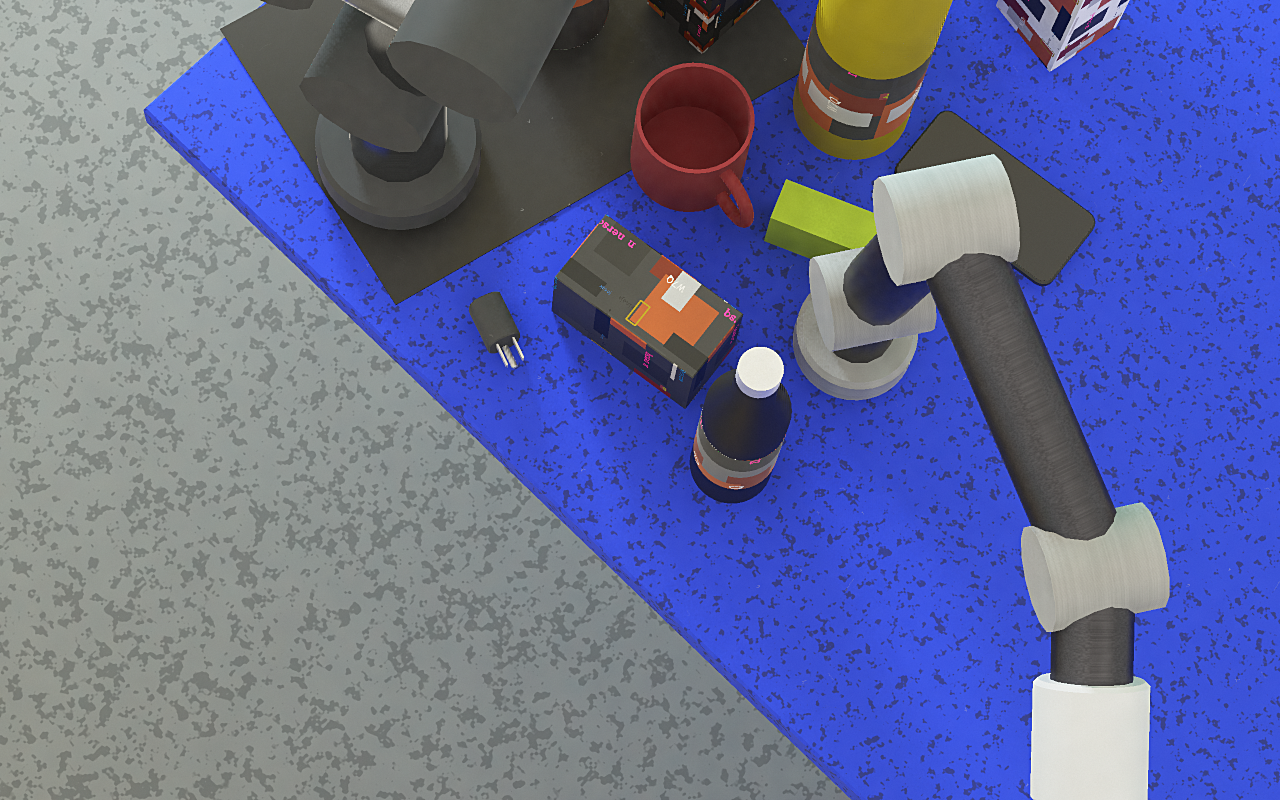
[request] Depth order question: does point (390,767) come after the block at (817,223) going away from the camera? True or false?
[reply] true
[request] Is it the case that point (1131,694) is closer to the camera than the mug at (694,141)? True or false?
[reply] true
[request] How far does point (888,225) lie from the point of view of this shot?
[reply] ~1.86 meters
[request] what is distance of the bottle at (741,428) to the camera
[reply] ~2.05 meters
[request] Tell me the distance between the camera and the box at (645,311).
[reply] ~2.16 meters
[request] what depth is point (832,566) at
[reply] ~2.20 meters
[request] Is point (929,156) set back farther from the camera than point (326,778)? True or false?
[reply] false
